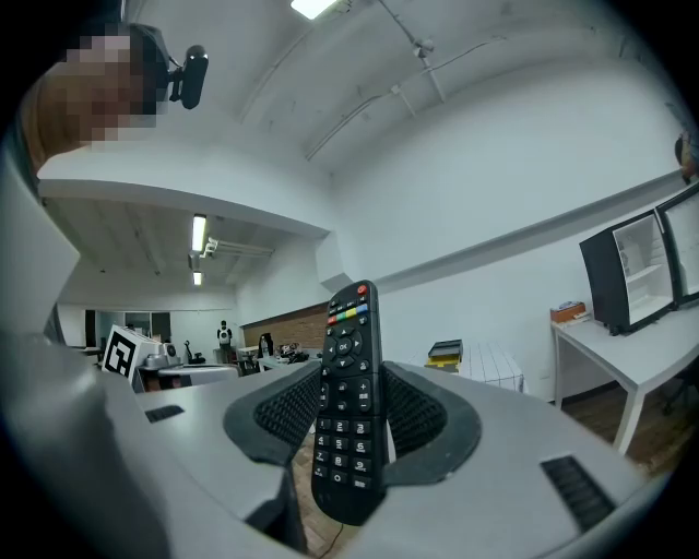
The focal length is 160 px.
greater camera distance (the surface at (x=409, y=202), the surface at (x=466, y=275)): surface at (x=409, y=202)
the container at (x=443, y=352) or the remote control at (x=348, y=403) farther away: container
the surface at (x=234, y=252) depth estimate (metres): 2.972
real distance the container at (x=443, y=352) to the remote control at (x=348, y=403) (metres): 1.125
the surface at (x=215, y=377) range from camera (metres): 0.145
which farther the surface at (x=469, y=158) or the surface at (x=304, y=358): surface at (x=304, y=358)
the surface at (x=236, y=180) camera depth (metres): 1.114
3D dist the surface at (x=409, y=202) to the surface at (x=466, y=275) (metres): 0.834
